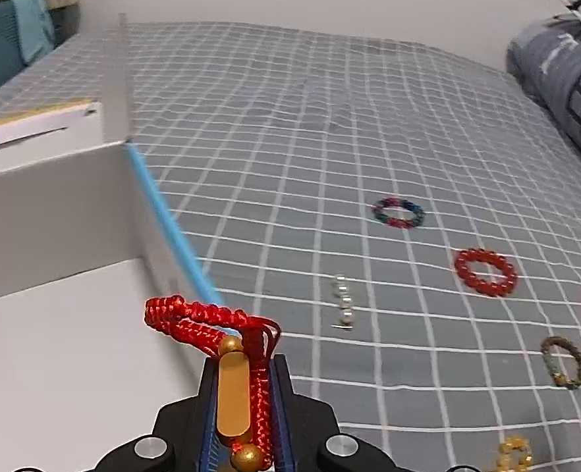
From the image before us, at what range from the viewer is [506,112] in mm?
923

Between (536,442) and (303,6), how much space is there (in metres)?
1.224

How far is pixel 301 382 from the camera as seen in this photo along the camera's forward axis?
28.5 cm

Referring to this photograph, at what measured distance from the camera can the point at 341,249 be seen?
0.414 metres

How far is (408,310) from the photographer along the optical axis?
13.81 inches

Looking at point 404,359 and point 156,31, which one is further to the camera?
point 156,31

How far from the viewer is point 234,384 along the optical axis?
0.097m

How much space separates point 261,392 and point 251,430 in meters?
0.012

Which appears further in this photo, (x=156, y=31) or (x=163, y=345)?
(x=156, y=31)

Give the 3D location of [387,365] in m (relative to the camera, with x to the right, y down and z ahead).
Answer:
(0.078, 0.100, 0.303)

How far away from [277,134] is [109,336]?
0.454 meters

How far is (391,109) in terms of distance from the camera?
825 mm

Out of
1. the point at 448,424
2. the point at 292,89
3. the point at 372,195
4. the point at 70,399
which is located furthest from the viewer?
the point at 292,89

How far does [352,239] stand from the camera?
1.414 feet

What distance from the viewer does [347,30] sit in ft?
3.741

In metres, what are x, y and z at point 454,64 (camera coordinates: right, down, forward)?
(0.500, -0.519, 1.073)

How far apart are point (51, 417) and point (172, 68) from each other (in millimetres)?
869

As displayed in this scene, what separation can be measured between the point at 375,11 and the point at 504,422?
3.886 ft

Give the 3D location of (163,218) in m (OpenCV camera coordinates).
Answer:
(-0.073, -0.011, 0.228)

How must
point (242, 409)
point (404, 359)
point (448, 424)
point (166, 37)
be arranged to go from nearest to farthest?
point (242, 409) < point (448, 424) < point (404, 359) < point (166, 37)

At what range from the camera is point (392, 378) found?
29.4 centimetres

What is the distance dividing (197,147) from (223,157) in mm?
51

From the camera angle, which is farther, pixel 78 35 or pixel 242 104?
pixel 78 35
